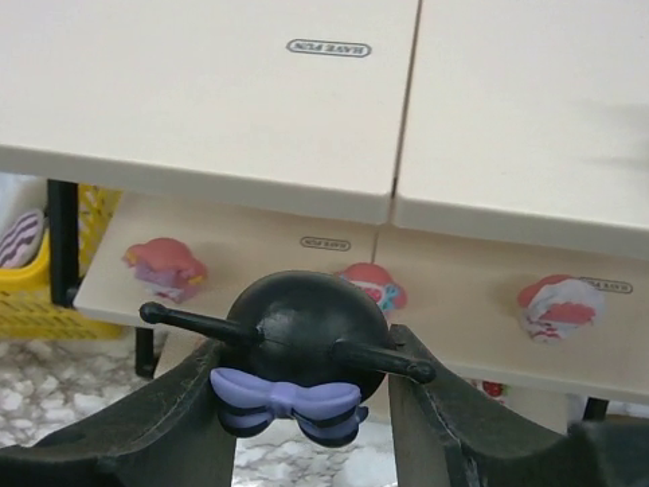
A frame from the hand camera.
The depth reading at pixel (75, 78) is two hundred fifty-nine millimetres.
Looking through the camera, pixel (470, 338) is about three hundred ninety-five millimetres away.
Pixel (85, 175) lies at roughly two hundred forty-three millimetres from the camera.
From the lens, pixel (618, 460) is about thirty-four millimetres away.
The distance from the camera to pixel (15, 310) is five hundred twenty-nine millimetres.
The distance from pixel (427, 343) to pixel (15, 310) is four hundred ten millimetres.
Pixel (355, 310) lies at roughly one hundred twenty-three millimetres from the camera.
